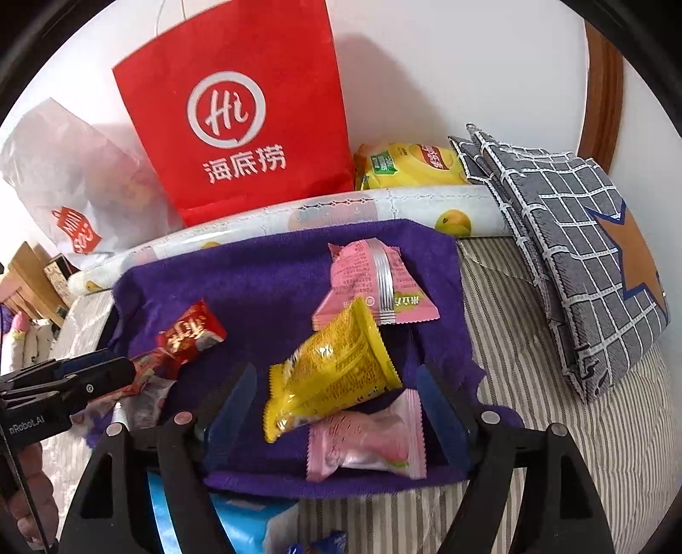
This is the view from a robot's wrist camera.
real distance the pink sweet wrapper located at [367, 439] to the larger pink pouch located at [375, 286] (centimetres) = 9.2
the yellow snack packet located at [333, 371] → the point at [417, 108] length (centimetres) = 36.1
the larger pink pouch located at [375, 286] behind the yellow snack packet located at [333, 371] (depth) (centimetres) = 2.8
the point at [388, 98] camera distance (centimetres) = 28.0
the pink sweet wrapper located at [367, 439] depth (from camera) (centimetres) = 12.2
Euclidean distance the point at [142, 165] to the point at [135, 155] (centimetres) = 2.5
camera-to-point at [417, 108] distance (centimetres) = 28.8
